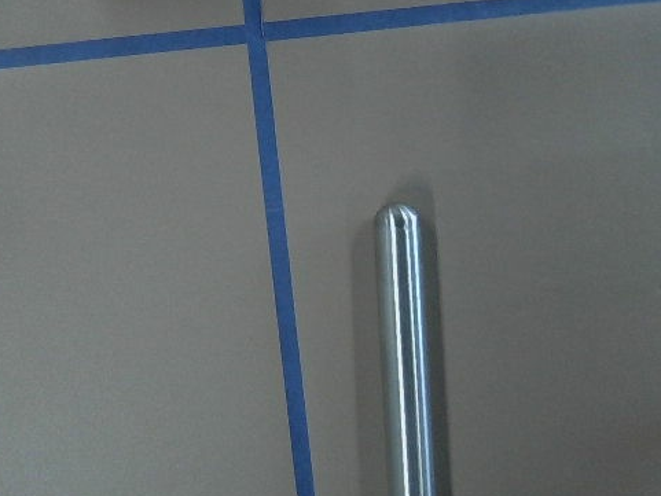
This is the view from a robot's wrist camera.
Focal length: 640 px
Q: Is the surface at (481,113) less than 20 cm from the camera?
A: no
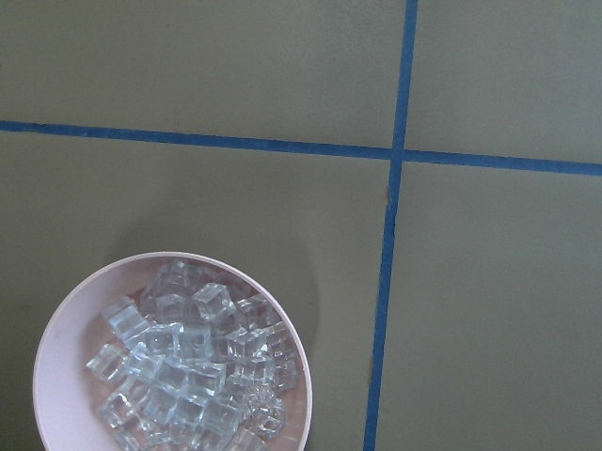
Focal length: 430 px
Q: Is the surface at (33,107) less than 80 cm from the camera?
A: yes
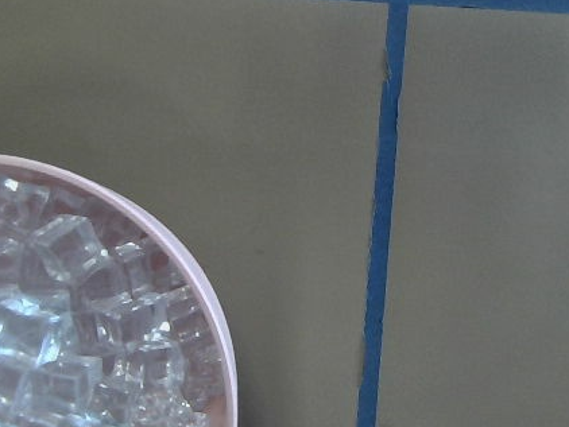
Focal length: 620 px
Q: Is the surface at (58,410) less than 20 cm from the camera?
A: no
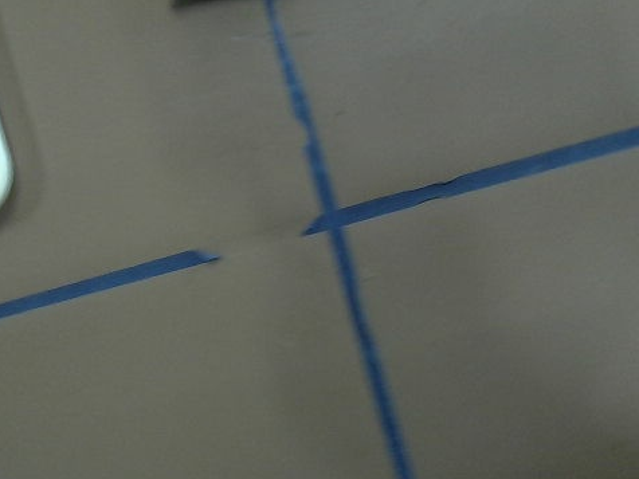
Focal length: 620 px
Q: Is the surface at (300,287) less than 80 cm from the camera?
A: yes
